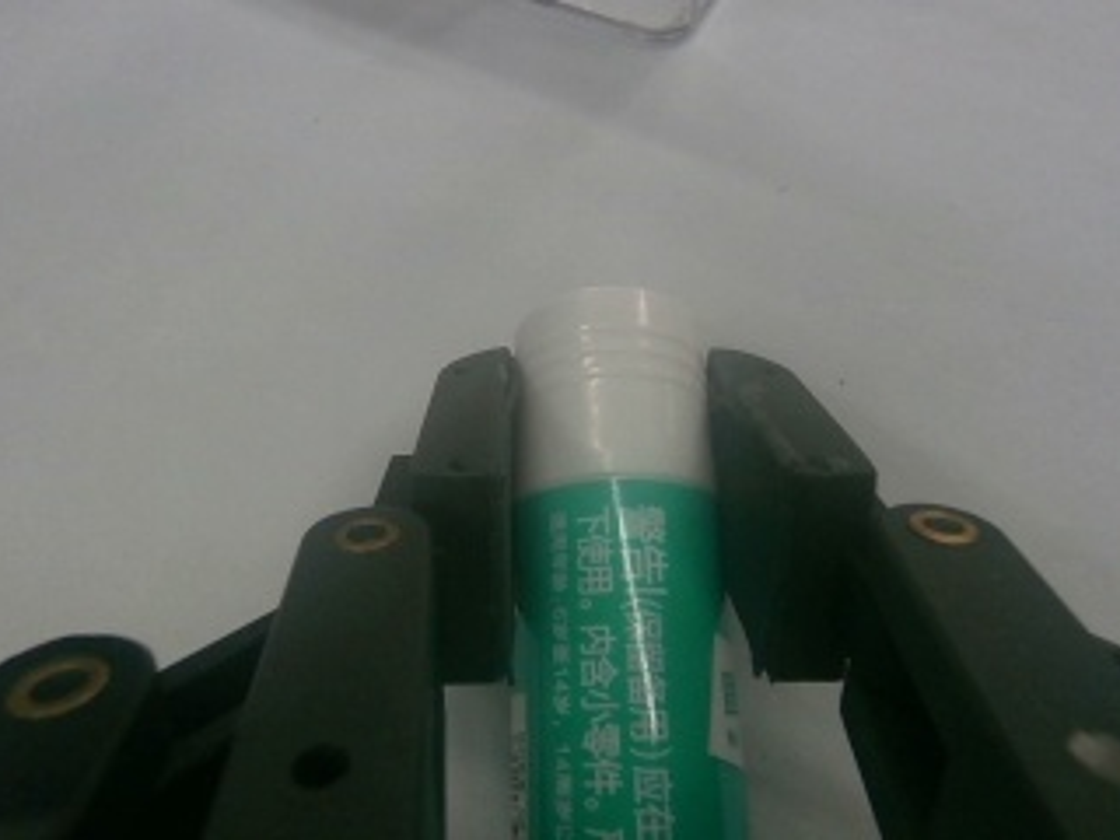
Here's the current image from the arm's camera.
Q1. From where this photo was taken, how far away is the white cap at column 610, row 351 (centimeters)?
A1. Maybe 9.5 centimeters.

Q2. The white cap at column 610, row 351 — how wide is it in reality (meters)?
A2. I'd put it at 0.022 meters.

